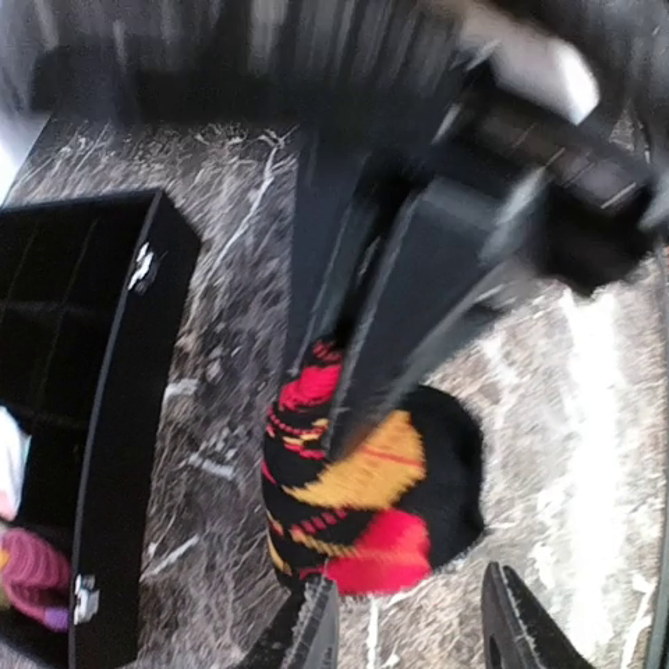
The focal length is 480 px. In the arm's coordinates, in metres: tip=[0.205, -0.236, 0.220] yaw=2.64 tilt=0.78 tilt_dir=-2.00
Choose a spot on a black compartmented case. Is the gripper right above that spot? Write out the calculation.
Black compartmented case: pixel (78, 285)
Going straight down, the gripper lands at: (422, 558)
Offset right in the picture ~ -0.268 m
Offset up in the picture ~ 0.170 m
Picture right, in the arm's axes = (cos(yaw), sin(yaw)) = (cos(2.64), sin(2.64)) = (-0.877, 0.481)
Picture up, in the arm's axes = (-sin(yaw), cos(yaw)) = (-0.481, -0.877)
Move = offset right * picture right + offset up * picture up = -0.268 * (-0.877, 0.481) + 0.170 * (-0.481, -0.877) = (0.153, -0.278) m
Goal = tip + move = (0.205, -0.236) + (0.153, -0.278) = (0.358, -0.514) m
Distance to move = sqrt(0.153**2 + (-0.278)**2) = 0.317 m
Lined up (within 0.02 m)? 0.317 >= 0.02, so no
